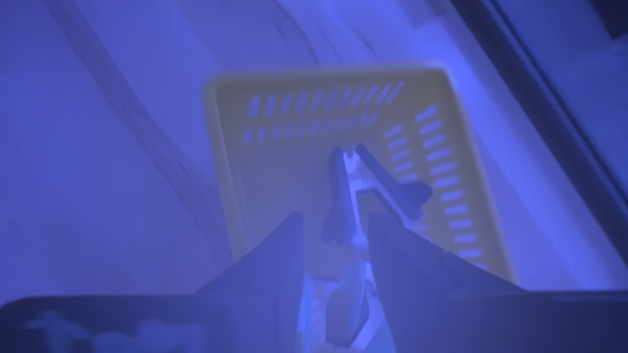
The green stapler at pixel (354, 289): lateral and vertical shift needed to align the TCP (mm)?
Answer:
It needs 9 millimeters to the right and 47 millimeters down.
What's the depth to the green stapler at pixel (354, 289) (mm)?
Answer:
149 millimeters.
